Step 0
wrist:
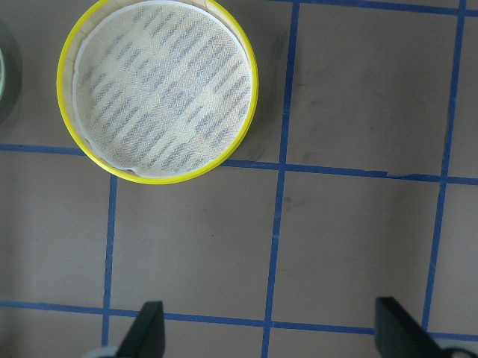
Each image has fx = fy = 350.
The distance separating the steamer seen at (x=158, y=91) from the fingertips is 12in.
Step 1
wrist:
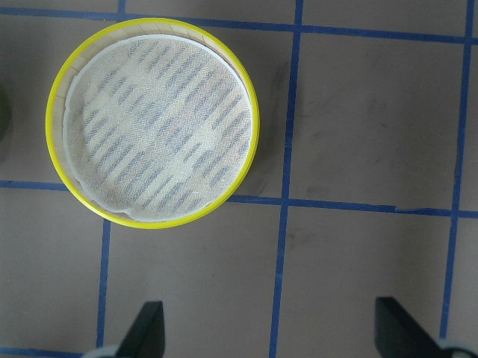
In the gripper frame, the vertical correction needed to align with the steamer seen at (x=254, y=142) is 3in up.
